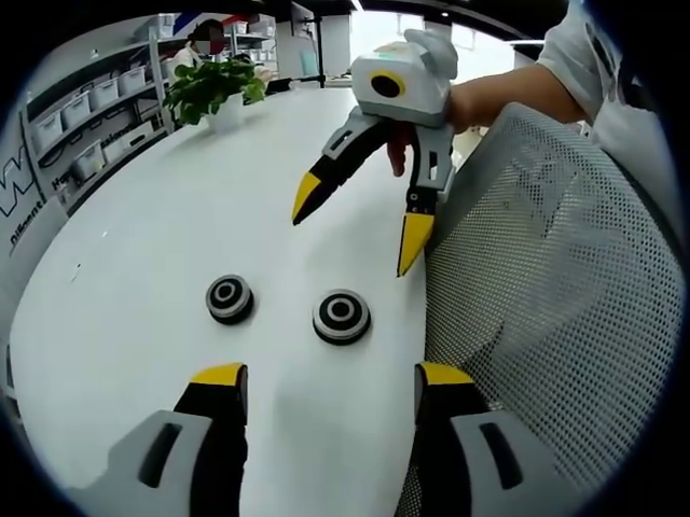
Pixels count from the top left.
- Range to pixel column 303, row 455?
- 4.4 inches
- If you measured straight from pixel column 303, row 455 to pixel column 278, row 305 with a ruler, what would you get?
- 4.9 inches
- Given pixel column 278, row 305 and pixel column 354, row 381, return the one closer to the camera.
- pixel column 354, row 381
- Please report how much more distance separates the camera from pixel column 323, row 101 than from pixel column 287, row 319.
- 26.2 inches
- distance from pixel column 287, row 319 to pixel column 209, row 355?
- 3.0 inches
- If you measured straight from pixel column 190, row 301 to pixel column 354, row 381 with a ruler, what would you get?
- 6.8 inches
